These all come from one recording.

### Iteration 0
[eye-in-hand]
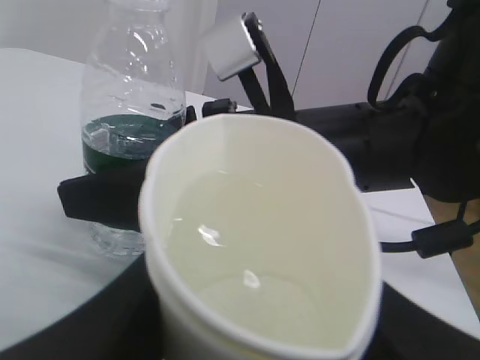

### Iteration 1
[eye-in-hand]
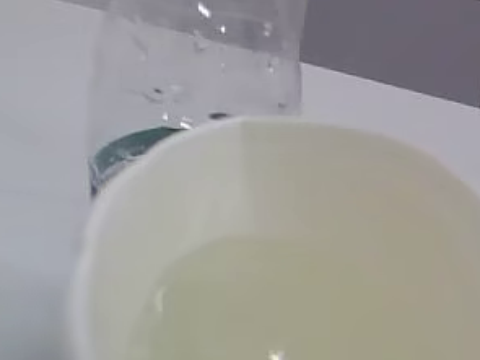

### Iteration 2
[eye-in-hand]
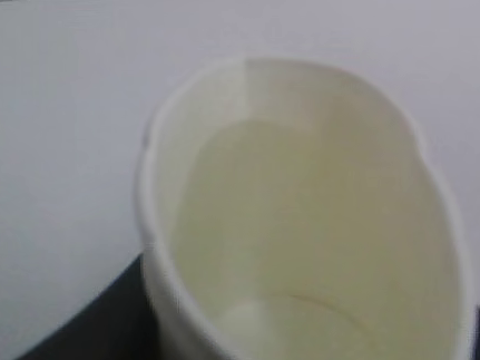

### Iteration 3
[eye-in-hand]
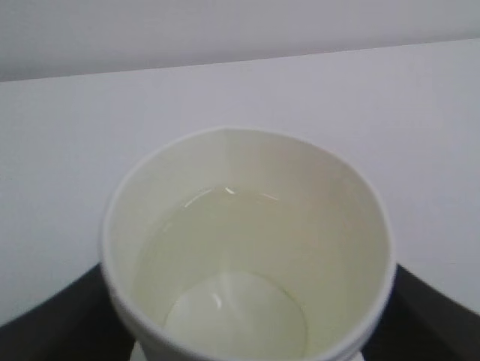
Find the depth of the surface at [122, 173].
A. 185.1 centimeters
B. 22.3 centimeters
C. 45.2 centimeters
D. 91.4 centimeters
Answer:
B
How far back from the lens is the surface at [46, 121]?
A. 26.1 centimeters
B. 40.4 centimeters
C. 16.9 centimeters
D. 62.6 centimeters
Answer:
A
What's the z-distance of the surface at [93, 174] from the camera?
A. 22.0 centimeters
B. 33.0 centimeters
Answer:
A
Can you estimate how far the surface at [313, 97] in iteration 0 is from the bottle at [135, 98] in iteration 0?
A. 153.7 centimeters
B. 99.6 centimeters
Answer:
A
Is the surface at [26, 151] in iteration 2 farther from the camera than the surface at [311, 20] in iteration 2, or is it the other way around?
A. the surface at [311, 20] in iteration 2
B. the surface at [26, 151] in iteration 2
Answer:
A
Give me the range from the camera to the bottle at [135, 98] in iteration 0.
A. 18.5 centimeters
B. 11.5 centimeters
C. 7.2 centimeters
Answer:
A
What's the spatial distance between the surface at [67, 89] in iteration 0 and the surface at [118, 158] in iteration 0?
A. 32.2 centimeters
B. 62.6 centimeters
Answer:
A
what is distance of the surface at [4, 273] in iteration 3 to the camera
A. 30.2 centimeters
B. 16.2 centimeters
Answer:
B
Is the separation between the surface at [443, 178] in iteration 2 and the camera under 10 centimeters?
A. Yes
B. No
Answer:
B
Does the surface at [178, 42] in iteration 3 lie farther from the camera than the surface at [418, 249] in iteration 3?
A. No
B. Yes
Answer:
B
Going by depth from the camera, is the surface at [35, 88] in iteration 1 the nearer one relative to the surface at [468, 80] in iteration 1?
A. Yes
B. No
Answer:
A
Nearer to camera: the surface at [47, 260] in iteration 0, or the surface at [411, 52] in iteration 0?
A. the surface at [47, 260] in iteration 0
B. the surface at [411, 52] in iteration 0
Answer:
A
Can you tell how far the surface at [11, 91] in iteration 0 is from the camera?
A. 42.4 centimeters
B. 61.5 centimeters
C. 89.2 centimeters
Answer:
A
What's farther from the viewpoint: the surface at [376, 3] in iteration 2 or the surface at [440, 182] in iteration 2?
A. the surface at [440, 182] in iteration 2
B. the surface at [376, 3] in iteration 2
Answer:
B
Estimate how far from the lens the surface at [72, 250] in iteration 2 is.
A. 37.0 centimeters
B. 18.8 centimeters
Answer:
B
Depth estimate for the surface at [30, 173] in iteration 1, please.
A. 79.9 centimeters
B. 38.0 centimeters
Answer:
B
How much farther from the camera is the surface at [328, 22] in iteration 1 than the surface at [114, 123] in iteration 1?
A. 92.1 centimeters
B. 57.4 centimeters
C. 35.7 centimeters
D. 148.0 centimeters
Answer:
D
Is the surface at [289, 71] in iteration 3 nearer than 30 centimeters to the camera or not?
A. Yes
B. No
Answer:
B
